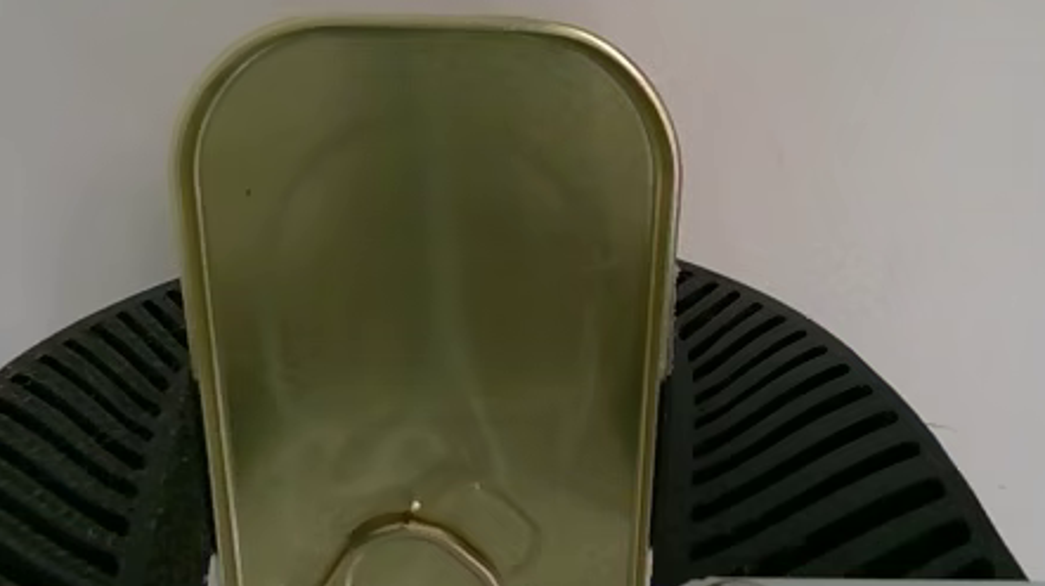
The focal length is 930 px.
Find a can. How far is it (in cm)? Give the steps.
Position in the image: (433, 376)
Edge pixels: (202, 391), (658, 391)
Span in the image = 658 - 202 = 456 px
Actual span ~ 5.2 cm
Depth = focal length * actual span / span in the image = 930 * 5.2 / 456 = 10.6 cm
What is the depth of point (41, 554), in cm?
8.2
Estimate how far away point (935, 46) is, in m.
0.177
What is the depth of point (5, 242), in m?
0.200
